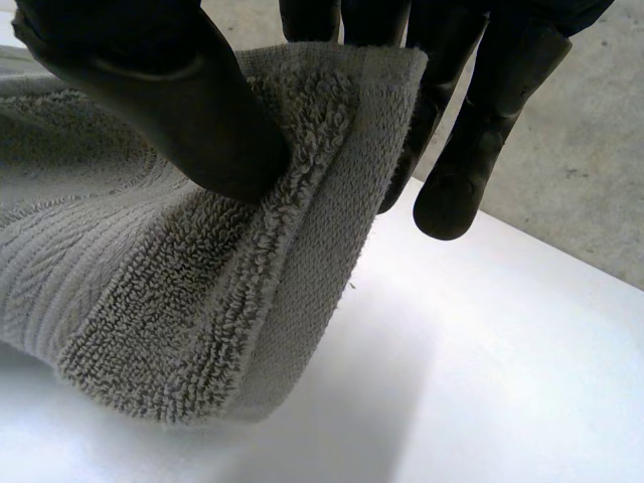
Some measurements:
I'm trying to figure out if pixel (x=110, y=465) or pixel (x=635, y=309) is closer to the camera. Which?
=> Pixel (x=110, y=465)
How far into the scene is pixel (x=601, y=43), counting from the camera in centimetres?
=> 49.6 cm
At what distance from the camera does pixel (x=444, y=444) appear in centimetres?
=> 22.4 cm
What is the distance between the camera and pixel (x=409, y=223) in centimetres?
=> 47.7 cm
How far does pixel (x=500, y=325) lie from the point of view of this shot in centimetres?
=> 34.3 cm
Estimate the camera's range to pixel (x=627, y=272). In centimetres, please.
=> 56.1 cm
